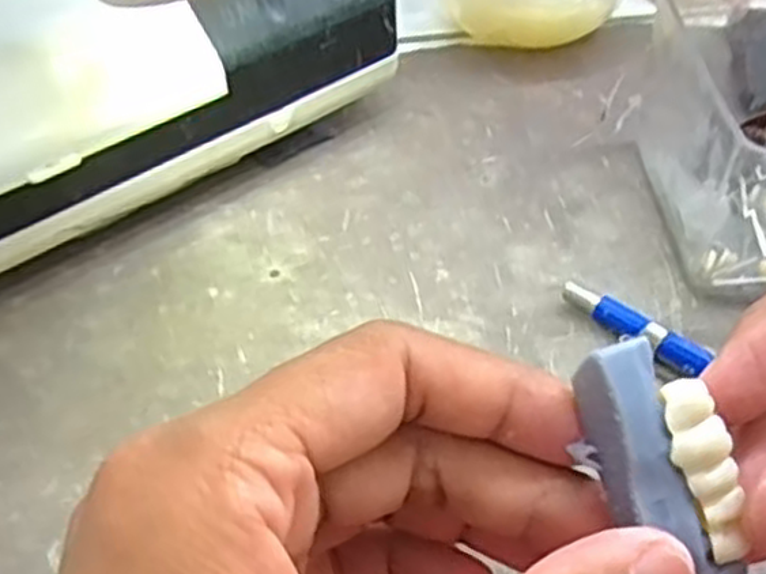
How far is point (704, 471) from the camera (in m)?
0.16
